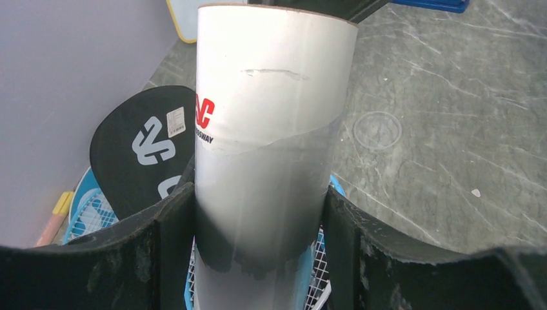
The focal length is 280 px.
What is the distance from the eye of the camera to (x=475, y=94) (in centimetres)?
40.3

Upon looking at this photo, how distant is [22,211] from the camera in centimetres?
45.8

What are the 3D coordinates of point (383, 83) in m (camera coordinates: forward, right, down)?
(0.455, 0.181, -0.120)

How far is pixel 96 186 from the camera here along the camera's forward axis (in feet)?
1.58

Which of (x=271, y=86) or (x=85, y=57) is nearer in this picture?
(x=271, y=86)

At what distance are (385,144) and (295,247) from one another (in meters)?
0.33

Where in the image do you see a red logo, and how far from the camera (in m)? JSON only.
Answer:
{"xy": [204, 113], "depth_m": 0.101}

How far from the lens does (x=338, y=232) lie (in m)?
0.11

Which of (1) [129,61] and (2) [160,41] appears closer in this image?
(1) [129,61]

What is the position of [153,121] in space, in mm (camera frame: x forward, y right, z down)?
(514, -222, -65)

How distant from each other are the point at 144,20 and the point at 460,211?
0.67 metres

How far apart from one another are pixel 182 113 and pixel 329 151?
0.44 m

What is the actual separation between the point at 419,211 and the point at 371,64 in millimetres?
264

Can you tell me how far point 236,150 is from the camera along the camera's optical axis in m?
0.10

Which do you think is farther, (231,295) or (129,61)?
(129,61)

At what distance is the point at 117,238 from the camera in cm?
7.5

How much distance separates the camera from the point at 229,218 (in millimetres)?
108

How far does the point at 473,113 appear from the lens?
38.9 cm
